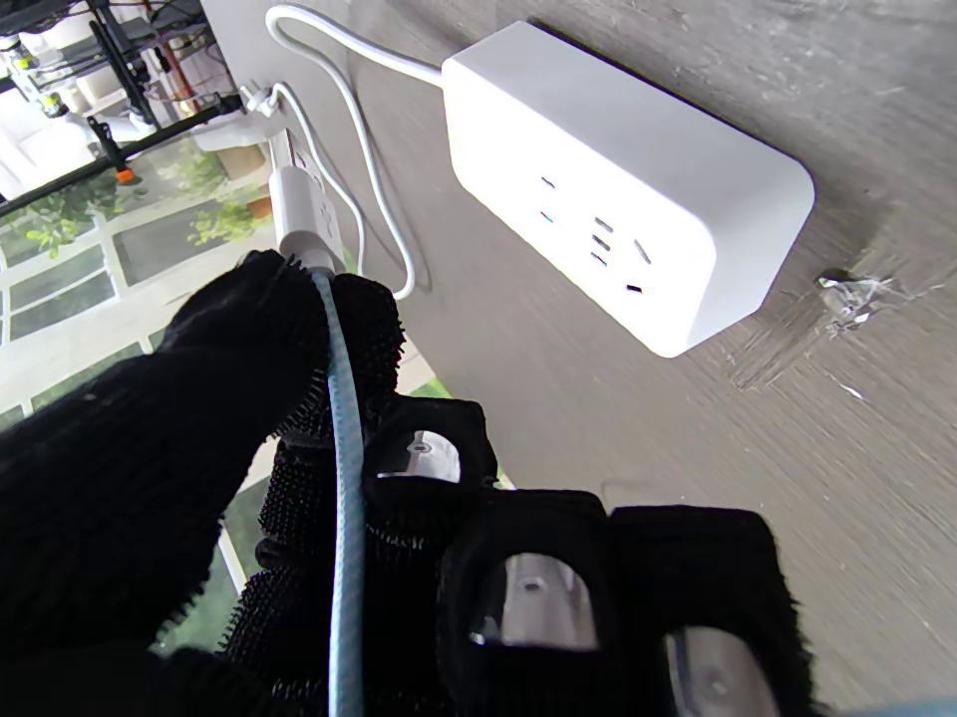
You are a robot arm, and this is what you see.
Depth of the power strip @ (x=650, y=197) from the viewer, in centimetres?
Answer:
12.4
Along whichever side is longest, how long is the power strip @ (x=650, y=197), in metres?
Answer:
0.115
